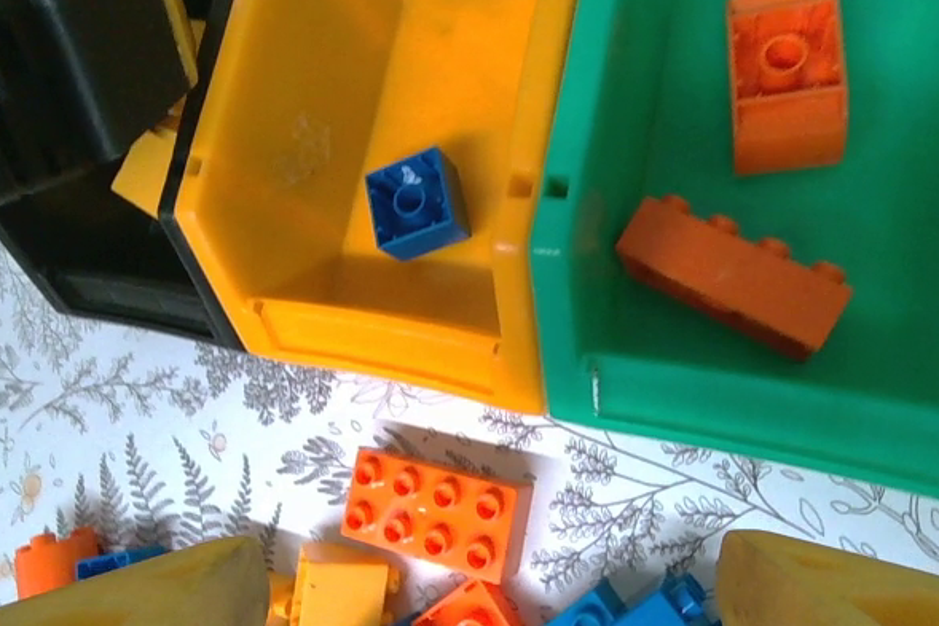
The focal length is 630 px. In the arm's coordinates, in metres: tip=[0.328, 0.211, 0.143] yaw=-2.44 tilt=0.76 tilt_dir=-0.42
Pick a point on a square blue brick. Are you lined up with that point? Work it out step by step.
Square blue brick: pixel (418, 207)
Where the gripper would land if lowered vertically: (633, 511)
Gap right in the picture ≈ -0.065 m
Gap up in the picture ≈ 0.109 m
Picture right, in the arm's axes = (cos(yaw), sin(yaw)) = (cos(-2.44), sin(-2.44)) = (-0.764, -0.645)
Picture up, in the arm's axes = (-sin(yaw), cos(yaw)) = (0.645, -0.764)
Move = gap right × picture right + gap up × picture up = -0.065 × (-0.764, -0.645) + 0.109 × (0.645, -0.764) = (0.120, -0.041) m
Target = tip + move = (0.328, 0.211) + (0.120, -0.041) = (0.448, 0.170) m
Distance to move = √(0.120² + (-0.041)²) = 0.127 m
Lined up (within 0.02 m)? 0.127 ≥ 0.02, so no
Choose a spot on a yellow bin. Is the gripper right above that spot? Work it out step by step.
Yellow bin: pixel (369, 54)
Where the gripper would land if lowered vertically: (633, 511)
Gap right in the picture ≈ -0.091 m
Gap up in the picture ≈ 0.185 m
Picture right, in the arm's axes = (cos(yaw), sin(yaw)) = (cos(-2.44), sin(-2.44)) = (-0.764, -0.645)
Picture up, in the arm's axes = (-sin(yaw), cos(yaw)) = (0.645, -0.764)
Move = gap right × picture right + gap up × picture up = -0.091 × (-0.764, -0.645) + 0.185 × (0.645, -0.764) = (0.189, -0.083) m
Target = tip + move = (0.328, 0.211) + (0.189, -0.083) = (0.517, 0.128) m
Distance to move = √(0.189² + (-0.083)²) = 0.206 m
Lined up (within 0.02 m)? 0.206 ≥ 0.02, so no
